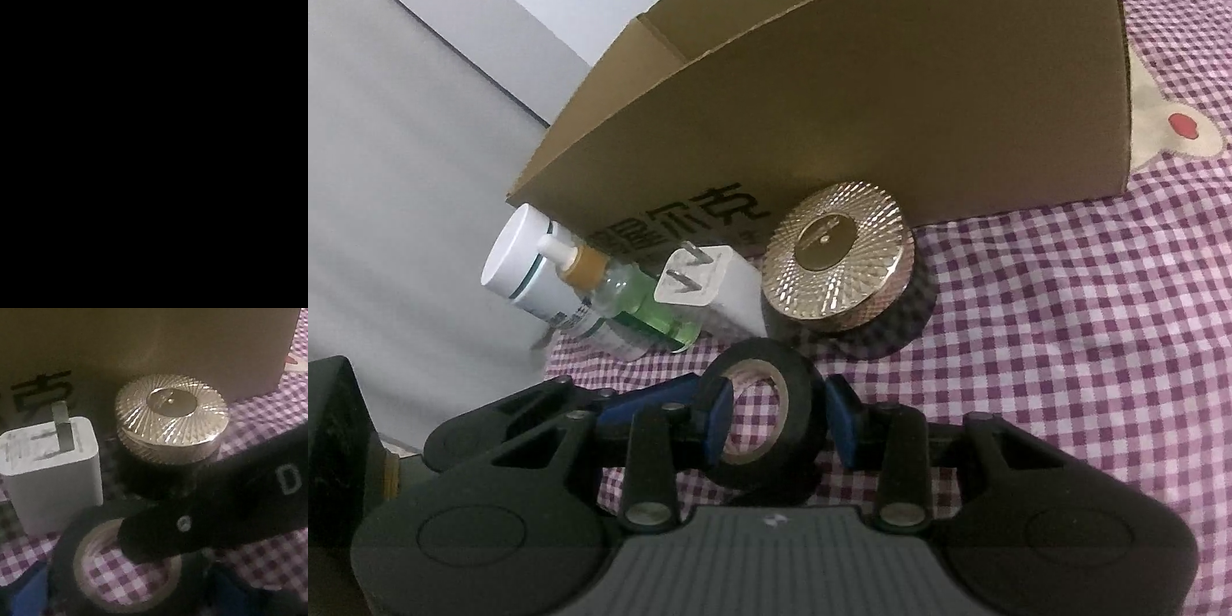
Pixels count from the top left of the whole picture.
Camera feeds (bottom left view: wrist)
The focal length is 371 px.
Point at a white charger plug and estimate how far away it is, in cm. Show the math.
Location: (51, 474)
Endpoints: (6, 490), (98, 447)
Span in the image = √((98 − 6)² + (490 − 447)²) = 102 px
Real span ≈ 4.4 cm
Depth = focal length × real span / span in the image = 371 × 4.4 / 102 = 16.0 cm
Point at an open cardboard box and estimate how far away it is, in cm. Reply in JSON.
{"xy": [76, 316], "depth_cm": 16.0}
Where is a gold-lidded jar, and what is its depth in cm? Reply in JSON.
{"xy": [169, 424], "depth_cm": 17.2}
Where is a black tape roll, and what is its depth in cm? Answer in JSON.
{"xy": [125, 611], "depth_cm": 14.1}
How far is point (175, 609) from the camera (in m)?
0.14
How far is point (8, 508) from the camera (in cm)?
19.3
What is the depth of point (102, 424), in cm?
21.9
